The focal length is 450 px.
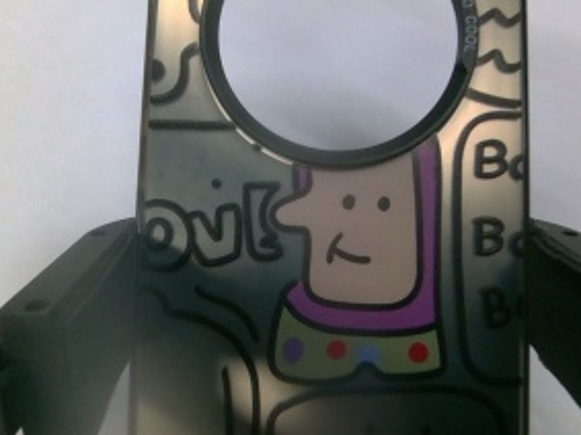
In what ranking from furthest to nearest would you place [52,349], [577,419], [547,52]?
[547,52]
[577,419]
[52,349]

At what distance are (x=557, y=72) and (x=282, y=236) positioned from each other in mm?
139

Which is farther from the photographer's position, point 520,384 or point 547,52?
point 547,52

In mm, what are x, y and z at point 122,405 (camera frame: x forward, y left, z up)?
(118, 45, -50)

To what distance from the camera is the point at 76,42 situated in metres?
0.173

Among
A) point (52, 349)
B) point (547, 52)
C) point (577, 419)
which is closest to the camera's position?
point (52, 349)

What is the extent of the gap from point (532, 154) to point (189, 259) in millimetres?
126

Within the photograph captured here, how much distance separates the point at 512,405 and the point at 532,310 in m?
0.018

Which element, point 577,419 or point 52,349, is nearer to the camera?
point 52,349

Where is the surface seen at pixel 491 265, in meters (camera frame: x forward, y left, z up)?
(0.075, -0.034, -0.008)

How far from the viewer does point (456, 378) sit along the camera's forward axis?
0.075 m

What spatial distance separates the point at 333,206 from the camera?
0.247ft

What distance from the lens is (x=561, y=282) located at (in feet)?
0.245

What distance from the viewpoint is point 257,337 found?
75mm

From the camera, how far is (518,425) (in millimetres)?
75

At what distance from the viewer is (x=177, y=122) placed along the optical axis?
7.8cm

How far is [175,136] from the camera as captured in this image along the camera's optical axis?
78mm

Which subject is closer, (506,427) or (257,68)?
(506,427)

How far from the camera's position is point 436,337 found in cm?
7.5

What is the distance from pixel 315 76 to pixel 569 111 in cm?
8.9

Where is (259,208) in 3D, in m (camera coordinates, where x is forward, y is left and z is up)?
(0.076, 0.005, 0.002)

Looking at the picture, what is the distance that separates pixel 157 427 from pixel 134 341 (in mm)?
15
